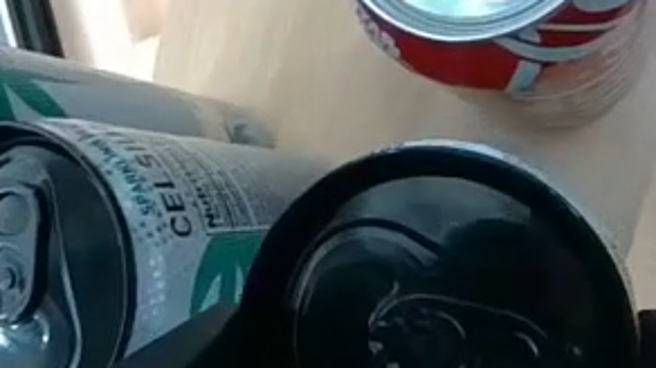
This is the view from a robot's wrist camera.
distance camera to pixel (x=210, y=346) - 4 inches
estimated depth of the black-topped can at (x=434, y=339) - 4 inches
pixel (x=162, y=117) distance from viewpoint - 9 inches
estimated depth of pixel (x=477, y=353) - 4 inches
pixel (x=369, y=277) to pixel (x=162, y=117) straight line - 5 inches
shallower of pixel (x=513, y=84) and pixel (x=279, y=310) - pixel (x=279, y=310)
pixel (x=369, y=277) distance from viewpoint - 4 inches
